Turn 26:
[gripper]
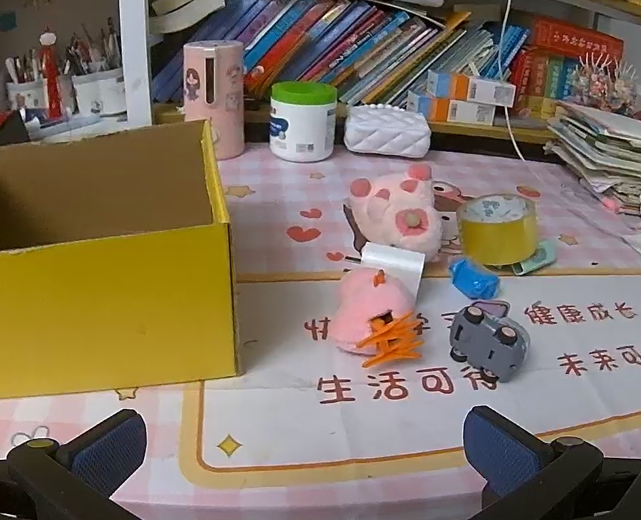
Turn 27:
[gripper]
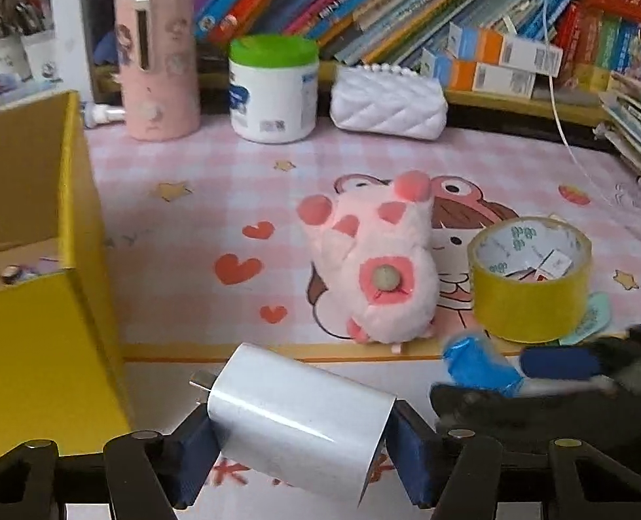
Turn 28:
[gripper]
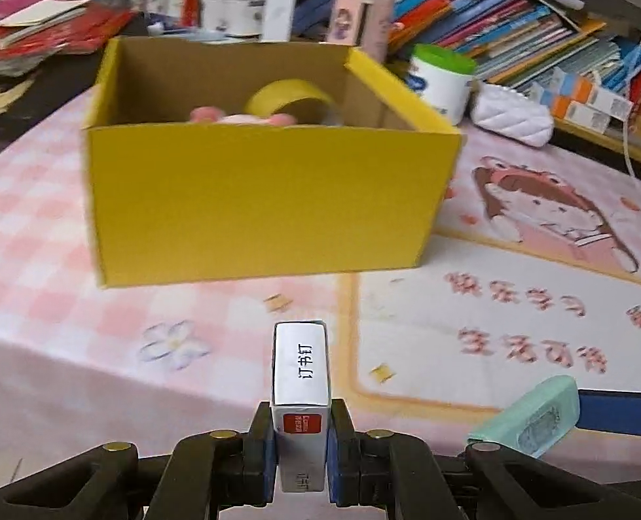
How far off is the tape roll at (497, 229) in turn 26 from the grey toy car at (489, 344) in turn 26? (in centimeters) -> Around 15.1 cm.
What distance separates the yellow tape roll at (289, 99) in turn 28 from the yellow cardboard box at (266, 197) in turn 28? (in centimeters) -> Around 16.7 cm.
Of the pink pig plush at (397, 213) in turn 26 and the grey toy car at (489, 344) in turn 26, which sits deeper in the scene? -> The pink pig plush.
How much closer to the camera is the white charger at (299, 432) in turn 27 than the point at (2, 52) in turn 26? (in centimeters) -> 73.0 cm.
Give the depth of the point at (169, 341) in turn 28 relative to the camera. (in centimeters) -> Around 29.1 cm.
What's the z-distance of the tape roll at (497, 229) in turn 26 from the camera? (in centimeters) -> Around 45.0 cm.
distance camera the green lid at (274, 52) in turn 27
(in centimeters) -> Around 45.9 cm.
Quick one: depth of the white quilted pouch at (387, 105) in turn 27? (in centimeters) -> Around 50.6 cm.
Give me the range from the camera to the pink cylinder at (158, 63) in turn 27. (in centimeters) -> Around 45.4 cm.
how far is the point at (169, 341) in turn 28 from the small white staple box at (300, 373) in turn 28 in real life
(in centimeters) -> Around 19.0 cm.
